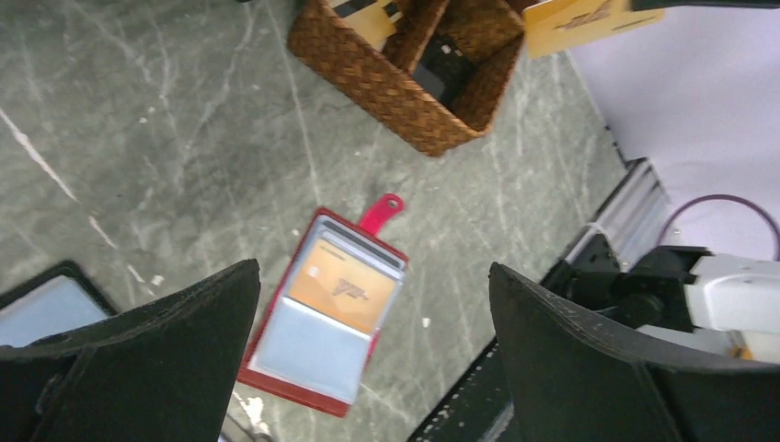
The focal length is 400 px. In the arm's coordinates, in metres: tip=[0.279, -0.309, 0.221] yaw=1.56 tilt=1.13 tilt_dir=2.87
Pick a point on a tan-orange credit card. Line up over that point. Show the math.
Tan-orange credit card: at (342, 287)
Going straight down, the gripper lands at: (259, 282)
Error right in the picture ≈ 0.067 m
Error up in the picture ≈ -0.003 m
Picture right, in the arm's axes = (cos(yaw), sin(yaw)) = (cos(1.56), sin(1.56)) = (0.011, 1.000)
Picture up, in the arm's axes = (-sin(yaw), cos(yaw)) = (-1.000, 0.011)
Move = error right × picture right + error up × picture up = 0.067 × (0.011, 1.000) + (-0.003) × (-1.000, 0.011) = (0.004, 0.067) m
New position = tip + move = (0.279, -0.309) + (0.004, 0.067) = (0.283, -0.242) m
Length of the move = √(0.004² + 0.067²) = 0.067 m
Lined up already (within 0.02 m)? 0.067 ≥ 0.02, so no
